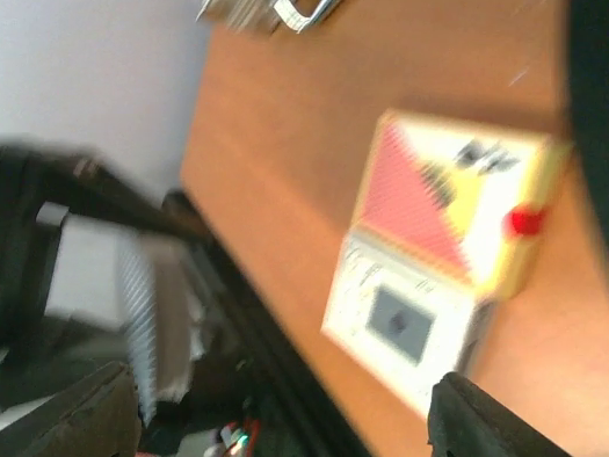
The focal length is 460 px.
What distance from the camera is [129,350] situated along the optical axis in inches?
8.29

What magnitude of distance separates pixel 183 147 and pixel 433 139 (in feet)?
1.424

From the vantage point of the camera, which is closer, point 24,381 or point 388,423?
point 24,381

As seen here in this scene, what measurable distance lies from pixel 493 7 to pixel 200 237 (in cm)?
17.2

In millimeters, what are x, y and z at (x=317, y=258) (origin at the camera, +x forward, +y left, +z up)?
(320, -9, -21)

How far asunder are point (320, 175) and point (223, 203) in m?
0.156

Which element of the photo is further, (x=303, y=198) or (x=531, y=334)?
(x=303, y=198)

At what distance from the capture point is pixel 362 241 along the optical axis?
0.831 feet

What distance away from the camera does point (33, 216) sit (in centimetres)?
17.5

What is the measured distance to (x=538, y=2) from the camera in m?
0.197

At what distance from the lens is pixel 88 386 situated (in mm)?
79

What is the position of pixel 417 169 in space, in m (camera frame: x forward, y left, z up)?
(0.223, -0.054, 0.028)

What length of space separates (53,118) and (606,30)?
50.8 cm

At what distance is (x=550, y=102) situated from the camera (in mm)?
192

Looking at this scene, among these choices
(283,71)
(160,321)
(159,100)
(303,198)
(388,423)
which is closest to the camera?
(160,321)

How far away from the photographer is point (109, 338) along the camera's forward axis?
22.0cm

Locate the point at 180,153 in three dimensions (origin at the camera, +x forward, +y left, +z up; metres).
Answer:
(0.587, 0.162, 0.098)

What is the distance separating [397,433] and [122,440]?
20.4 cm

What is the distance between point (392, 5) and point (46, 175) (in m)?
0.211

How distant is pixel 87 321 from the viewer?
23.1cm

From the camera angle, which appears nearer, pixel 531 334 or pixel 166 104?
pixel 531 334

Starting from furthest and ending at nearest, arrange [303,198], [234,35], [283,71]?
[234,35]
[283,71]
[303,198]

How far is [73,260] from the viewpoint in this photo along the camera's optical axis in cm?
58.7
